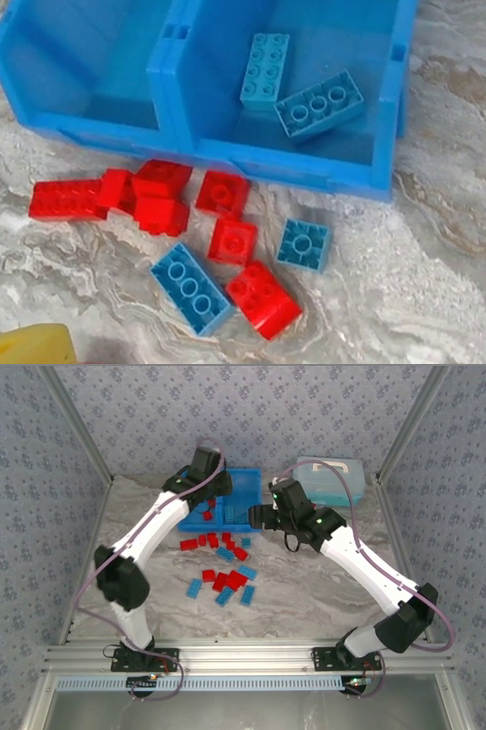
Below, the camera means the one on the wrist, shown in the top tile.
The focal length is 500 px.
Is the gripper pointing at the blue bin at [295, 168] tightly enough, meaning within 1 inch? no
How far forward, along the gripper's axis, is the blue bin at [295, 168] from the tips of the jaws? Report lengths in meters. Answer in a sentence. In the gripper's forward direction, the gap from the tips to the blue bin at [295, 168] measures 0.229 meters.
